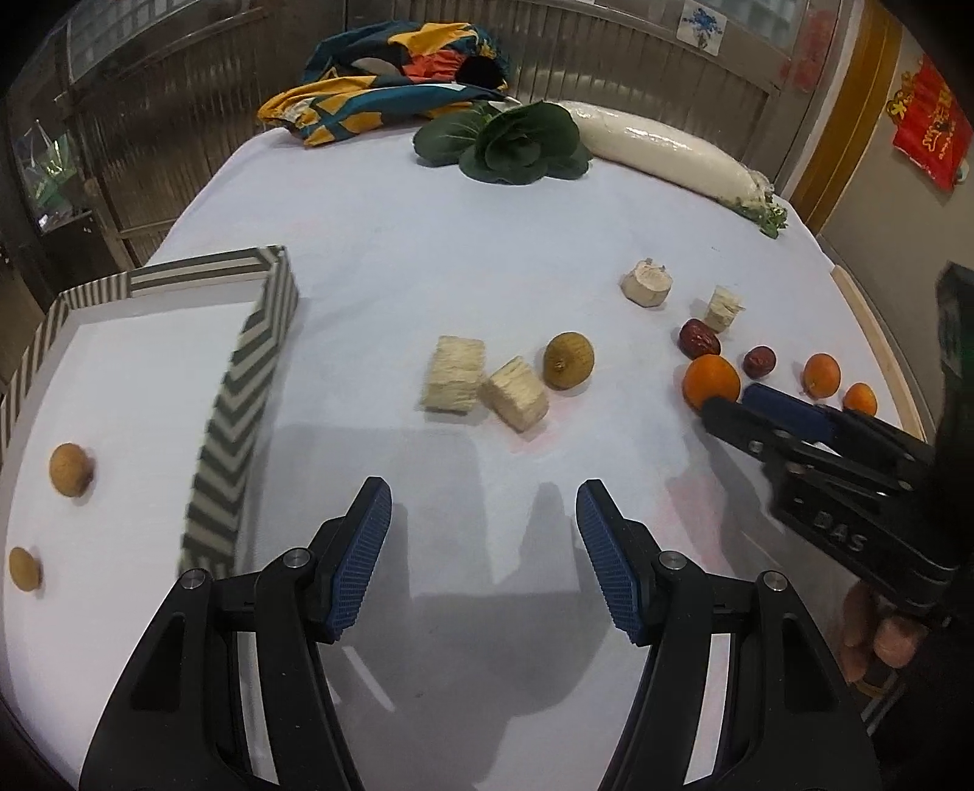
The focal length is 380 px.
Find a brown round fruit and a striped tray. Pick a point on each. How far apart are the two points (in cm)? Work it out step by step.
Brown round fruit: pixel (570, 355), depth: about 16.1 cm
Striped tray: pixel (218, 487), depth: about 10.7 cm
Difference across the image: about 14.2 cm
Depth difference = 16.1 - 10.7 = 5.4 cm
Straight-line distance = sqrt(difference across the image^2 + depth difference^2) = sqrt(14.2^2 + 5.4^2) = 15.2 cm
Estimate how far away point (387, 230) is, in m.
0.23
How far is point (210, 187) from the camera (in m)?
0.29
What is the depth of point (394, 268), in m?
0.21
